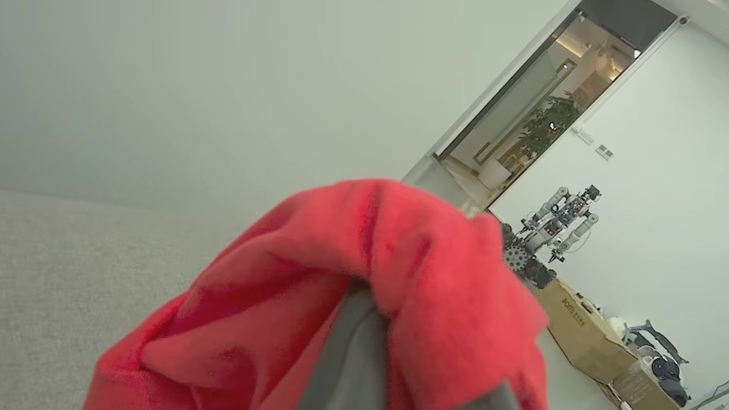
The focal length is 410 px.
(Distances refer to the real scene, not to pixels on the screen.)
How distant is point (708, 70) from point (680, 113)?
1.283ft

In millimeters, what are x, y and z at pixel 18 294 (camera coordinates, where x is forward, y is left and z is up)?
(283, 234, -61)

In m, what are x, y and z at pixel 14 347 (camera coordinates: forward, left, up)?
(0.255, 0.215, -0.088)

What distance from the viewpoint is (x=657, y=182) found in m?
3.058

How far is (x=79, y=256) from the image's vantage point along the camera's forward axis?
34.5cm

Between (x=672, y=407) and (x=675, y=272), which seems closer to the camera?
(x=672, y=407)

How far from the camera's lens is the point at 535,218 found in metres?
3.280

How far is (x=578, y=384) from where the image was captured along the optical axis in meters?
2.133

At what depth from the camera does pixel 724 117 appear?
9.379 ft

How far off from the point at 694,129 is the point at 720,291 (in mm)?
1251

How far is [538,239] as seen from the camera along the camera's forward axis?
123.40 inches

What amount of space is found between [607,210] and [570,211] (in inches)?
15.12

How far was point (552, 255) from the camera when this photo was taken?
3.211m

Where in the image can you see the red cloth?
(276,334)

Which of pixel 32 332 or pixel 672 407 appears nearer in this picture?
pixel 32 332

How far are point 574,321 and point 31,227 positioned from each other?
8.746 feet

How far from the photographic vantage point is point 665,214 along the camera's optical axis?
3000 mm

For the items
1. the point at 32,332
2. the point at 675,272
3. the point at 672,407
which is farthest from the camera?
the point at 675,272
